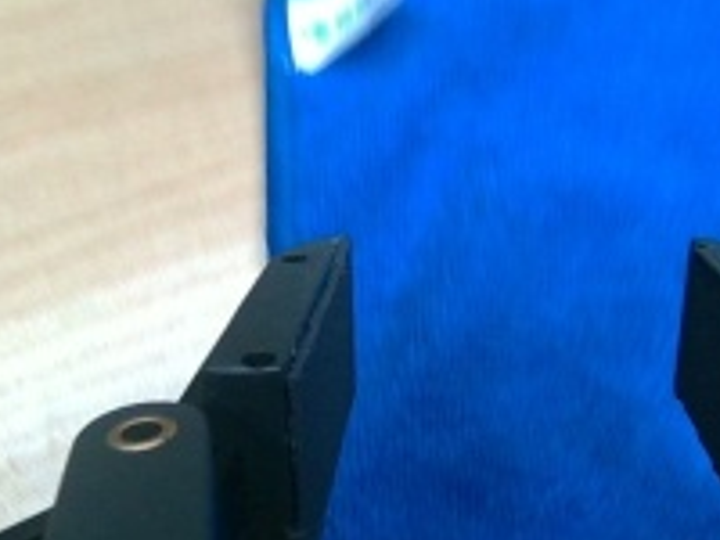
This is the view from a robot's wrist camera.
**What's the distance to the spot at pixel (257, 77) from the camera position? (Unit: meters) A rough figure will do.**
0.22 m

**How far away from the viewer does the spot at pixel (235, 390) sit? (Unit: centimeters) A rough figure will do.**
8 cm

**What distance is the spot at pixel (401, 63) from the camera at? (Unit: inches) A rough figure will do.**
8 in

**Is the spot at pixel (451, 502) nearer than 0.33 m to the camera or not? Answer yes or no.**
Yes

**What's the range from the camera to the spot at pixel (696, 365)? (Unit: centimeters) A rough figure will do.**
10 cm

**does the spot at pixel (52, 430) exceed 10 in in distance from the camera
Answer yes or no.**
No

